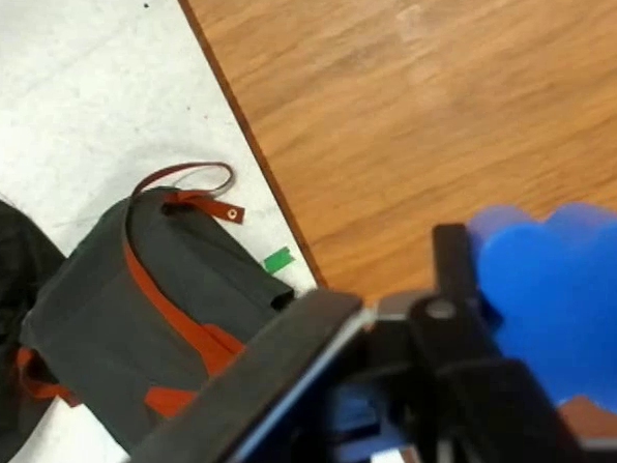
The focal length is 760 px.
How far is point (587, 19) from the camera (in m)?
0.27
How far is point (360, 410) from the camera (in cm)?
11.7
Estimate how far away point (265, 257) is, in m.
1.05
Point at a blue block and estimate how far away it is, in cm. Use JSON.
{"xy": [577, 271], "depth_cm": 14.0}
